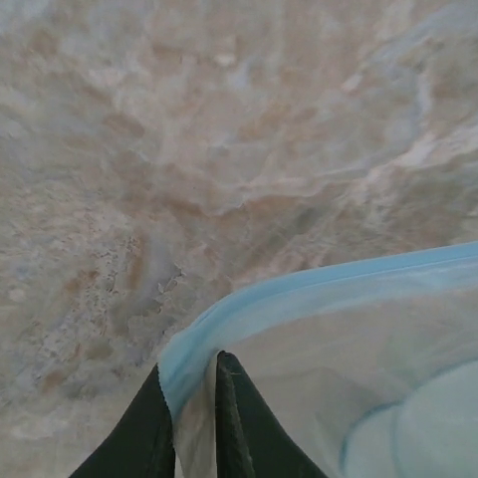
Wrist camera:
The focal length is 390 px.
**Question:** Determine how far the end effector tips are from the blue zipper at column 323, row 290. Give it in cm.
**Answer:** About 6.7cm from the blue zipper at column 323, row 290.

